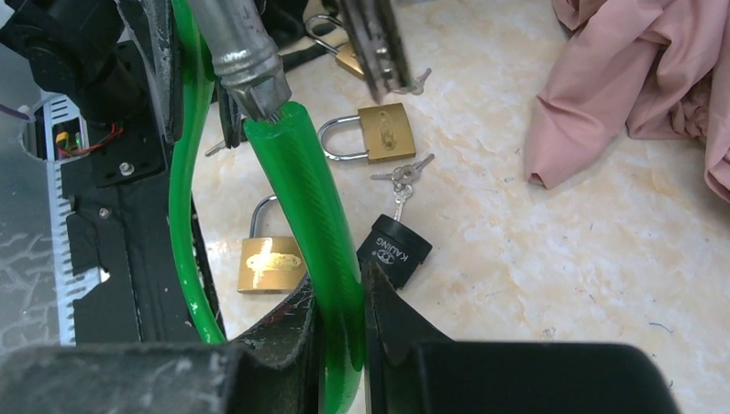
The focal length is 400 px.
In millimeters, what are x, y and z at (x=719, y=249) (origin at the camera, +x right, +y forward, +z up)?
(343, 381, -41)

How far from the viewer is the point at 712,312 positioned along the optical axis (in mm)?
356

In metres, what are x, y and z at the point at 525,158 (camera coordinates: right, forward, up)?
(0.168, 0.416, 0.051)

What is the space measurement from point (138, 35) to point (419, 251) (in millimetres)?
263

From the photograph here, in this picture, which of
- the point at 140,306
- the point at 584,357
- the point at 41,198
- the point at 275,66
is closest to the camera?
the point at 584,357

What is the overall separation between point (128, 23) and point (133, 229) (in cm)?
27.6

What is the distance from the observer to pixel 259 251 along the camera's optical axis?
1.193 ft

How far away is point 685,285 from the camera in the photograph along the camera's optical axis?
36.6 cm

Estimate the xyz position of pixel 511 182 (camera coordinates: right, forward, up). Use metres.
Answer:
(0.151, 0.412, 0.025)

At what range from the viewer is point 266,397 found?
1.25 inches

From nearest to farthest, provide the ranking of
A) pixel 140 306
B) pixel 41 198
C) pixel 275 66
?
pixel 275 66 → pixel 140 306 → pixel 41 198

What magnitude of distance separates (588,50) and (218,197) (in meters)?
0.39

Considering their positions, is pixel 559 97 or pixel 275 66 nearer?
pixel 275 66

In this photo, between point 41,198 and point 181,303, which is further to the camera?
point 41,198

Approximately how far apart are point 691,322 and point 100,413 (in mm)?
457

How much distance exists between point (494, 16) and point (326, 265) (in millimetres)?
528

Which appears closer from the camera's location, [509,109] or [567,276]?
[567,276]

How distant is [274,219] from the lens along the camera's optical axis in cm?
39.3

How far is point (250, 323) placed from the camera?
349mm

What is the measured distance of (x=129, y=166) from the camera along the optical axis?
402 millimetres

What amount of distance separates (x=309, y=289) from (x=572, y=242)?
1.148ft

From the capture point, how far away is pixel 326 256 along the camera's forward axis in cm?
9.1

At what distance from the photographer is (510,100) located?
457mm
